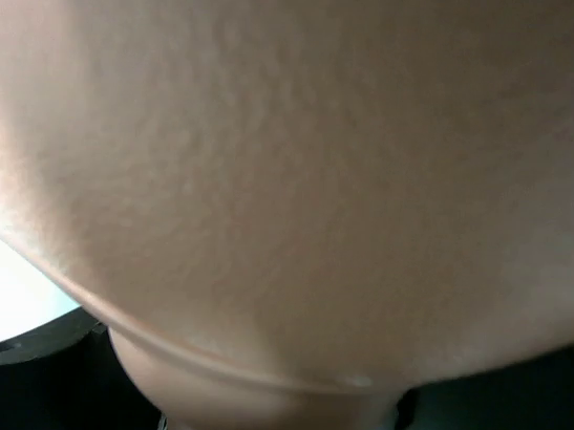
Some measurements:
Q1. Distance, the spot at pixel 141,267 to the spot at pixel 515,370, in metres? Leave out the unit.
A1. 0.044

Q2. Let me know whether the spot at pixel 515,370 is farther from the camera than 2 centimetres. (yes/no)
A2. yes

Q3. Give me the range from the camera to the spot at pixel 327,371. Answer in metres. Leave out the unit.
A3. 0.050

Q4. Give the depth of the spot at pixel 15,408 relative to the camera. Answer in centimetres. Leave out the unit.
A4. 5.3

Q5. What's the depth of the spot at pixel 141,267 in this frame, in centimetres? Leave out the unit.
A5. 5.2

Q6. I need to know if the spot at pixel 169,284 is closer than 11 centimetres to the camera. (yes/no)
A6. yes

